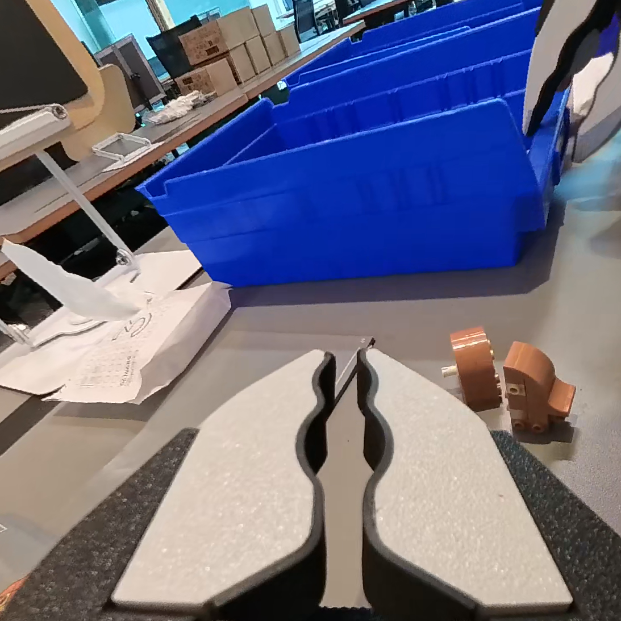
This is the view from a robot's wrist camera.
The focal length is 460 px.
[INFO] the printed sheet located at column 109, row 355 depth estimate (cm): 36.2
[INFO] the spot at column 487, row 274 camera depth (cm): 30.1
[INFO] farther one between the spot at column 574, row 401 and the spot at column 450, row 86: spot at column 450, row 86
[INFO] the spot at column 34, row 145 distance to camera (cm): 49.6
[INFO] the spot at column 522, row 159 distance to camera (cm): 24.9
